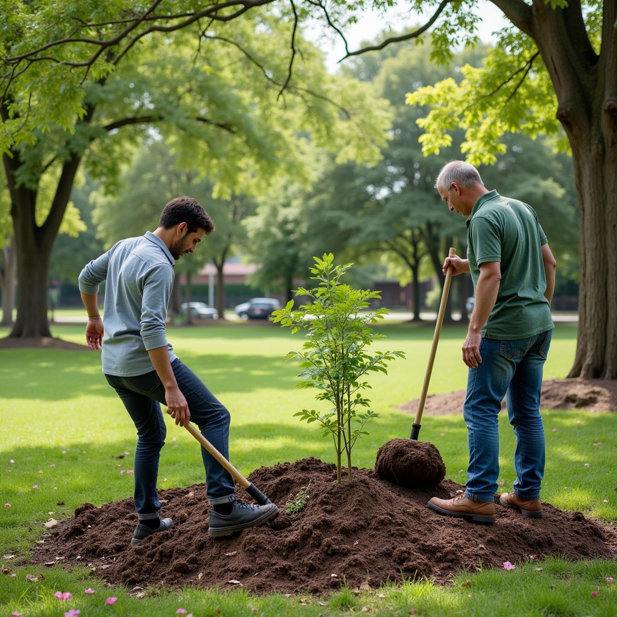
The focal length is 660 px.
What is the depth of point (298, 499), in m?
4.340
